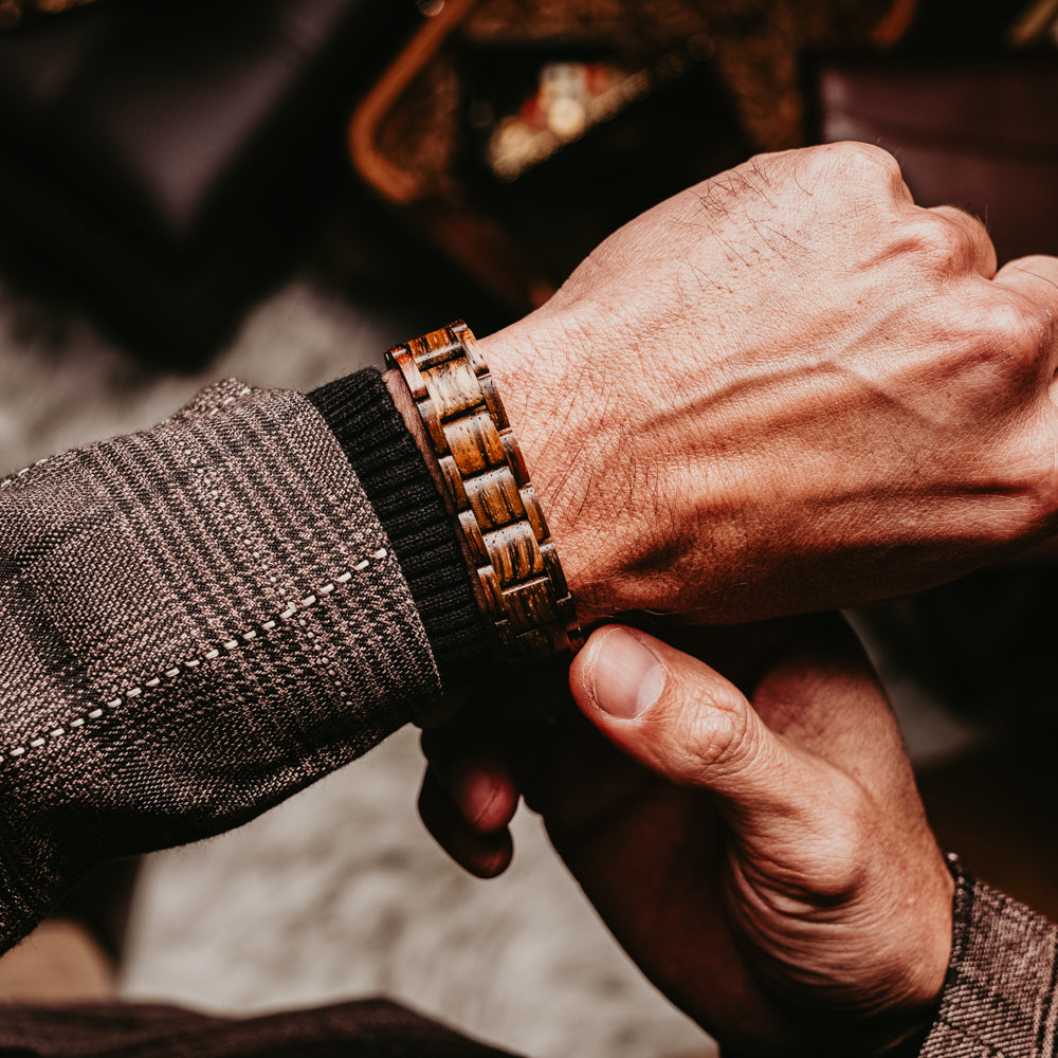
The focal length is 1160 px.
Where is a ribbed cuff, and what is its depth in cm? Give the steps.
Location: (409, 520)
Edge pixels: (346, 377), (476, 675)
Size in pixels = √((476 - 346)² + (675 - 377)²) = 325 px
Actual size ≈ 6.3 cm
Distance from the camera = focal length × actual size / size in pixels = 1160 × 6.3 / 325 = 22.5 cm
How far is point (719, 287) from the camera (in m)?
0.242
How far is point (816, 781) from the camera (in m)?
0.244
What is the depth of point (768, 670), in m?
0.281
